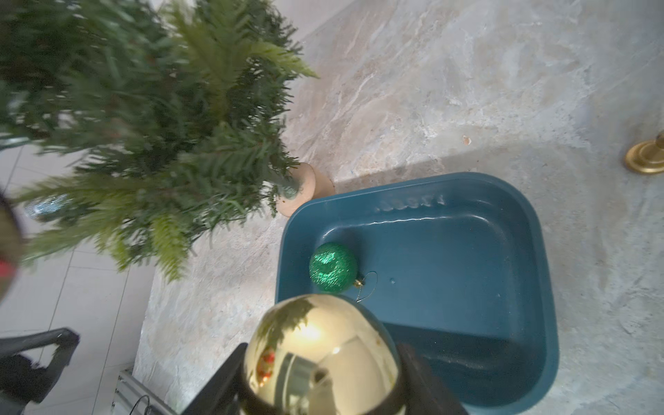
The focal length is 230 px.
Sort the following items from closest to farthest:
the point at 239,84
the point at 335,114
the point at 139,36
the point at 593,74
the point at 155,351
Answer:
1. the point at 139,36
2. the point at 239,84
3. the point at 593,74
4. the point at 335,114
5. the point at 155,351

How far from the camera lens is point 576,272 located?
18.7 cm

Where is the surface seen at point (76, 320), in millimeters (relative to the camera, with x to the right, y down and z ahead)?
(-618, 239, 580)

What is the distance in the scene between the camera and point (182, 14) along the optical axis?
13.4 centimetres

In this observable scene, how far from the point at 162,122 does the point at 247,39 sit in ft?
0.246

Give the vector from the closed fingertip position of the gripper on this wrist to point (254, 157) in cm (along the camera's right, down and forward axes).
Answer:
(-4.9, -9.0, 6.8)

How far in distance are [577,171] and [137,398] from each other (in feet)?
2.874

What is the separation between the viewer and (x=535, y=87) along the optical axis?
23.1 centimetres

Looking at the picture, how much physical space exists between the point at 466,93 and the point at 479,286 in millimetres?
202

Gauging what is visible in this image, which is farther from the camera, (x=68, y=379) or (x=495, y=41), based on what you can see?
(x=68, y=379)

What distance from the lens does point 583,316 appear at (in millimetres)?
181

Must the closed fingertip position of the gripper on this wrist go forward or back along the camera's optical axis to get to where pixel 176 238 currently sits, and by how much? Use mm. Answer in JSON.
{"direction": "forward", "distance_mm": 65}

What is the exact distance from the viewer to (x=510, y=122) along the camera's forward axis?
23.7 centimetres

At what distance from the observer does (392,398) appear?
6.9 cm

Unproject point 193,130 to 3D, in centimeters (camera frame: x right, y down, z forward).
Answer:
(-9.0, -5.7, 16.3)

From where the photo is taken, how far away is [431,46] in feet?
1.019

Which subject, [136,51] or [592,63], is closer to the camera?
[136,51]

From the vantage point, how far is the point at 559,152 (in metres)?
0.209

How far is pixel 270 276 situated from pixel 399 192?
25.2cm

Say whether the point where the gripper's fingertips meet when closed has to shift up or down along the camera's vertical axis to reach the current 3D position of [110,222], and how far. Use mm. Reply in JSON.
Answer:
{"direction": "up", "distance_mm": 48}

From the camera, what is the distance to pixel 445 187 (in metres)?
0.214

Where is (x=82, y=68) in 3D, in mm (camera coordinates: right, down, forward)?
(-132, -76, 127)

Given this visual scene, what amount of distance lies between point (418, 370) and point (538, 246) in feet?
0.468

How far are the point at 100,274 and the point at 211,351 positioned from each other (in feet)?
1.433

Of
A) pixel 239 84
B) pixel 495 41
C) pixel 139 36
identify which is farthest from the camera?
pixel 495 41

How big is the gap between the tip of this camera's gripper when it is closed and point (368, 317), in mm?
27
